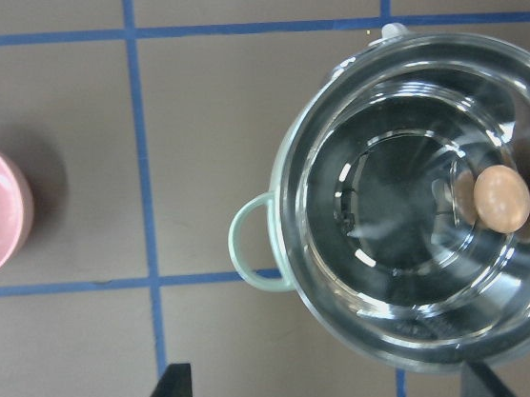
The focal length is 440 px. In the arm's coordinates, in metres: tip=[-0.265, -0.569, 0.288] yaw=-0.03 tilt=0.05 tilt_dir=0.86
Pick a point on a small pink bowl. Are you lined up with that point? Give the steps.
Small pink bowl: at (6, 191)
Where the gripper would land: (300, 284)
Offset right in the picture ~ -0.269 m
Offset up in the picture ~ 0.064 m
Picture right, in the arm's axes = (cos(yaw), sin(yaw)) = (cos(-0.03), sin(-0.03)) = (1.000, -0.030)
Picture up, in the arm's axes = (-sin(yaw), cos(yaw)) = (0.030, 1.000)
Move = offset right * picture right + offset up * picture up = -0.269 * (1.000, -0.030) + 0.064 * (0.030, 1.000) = (-0.267, 0.072) m
Goal = tip + move = (-0.265, -0.569) + (-0.267, 0.072) = (-0.532, -0.497) m
Length of the move = sqrt((-0.267)**2 + 0.072**2) = 0.277 m
Lined up (within 0.02 m)? 0.277 >= 0.02, so no
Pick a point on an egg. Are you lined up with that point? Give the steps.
Egg: at (501, 196)
Where the gripper would land: (300, 284)
Offset right in the picture ~ 0.172 m
Offset up in the picture ~ 0.058 m
Picture right, in the arm's axes = (cos(yaw), sin(yaw)) = (cos(-0.03), sin(-0.03)) = (1.000, -0.030)
Picture up, in the arm's axes = (-sin(yaw), cos(yaw)) = (0.030, 1.000)
Move = offset right * picture right + offset up * picture up = 0.172 * (1.000, -0.030) + 0.058 * (0.030, 1.000) = (0.174, 0.053) m
Goal = tip + move = (-0.265, -0.569) + (0.174, 0.053) = (-0.091, -0.516) m
Length of the move = sqrt(0.174**2 + 0.053**2) = 0.182 m
Lined up (within 0.02 m)? 0.182 >= 0.02, so no
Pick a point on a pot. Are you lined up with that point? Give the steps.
Pot: at (383, 246)
Where the gripper would land: (300, 284)
Offset right in the picture ~ 0.083 m
Offset up in the picture ~ 0.011 m
Picture right, in the arm's axes = (cos(yaw), sin(yaw)) = (cos(-0.03), sin(-0.03)) = (1.000, -0.030)
Picture up, in the arm's axes = (-sin(yaw), cos(yaw)) = (0.030, 1.000)
Move = offset right * picture right + offset up * picture up = 0.083 * (1.000, -0.030) + 0.011 * (0.030, 1.000) = (0.083, 0.009) m
Goal = tip + move = (-0.265, -0.569) + (0.083, 0.009) = (-0.182, -0.560) m
Length of the move = sqrt(0.083**2 + 0.009**2) = 0.083 m
Lined up (within 0.02 m)? 0.083 >= 0.02, so no
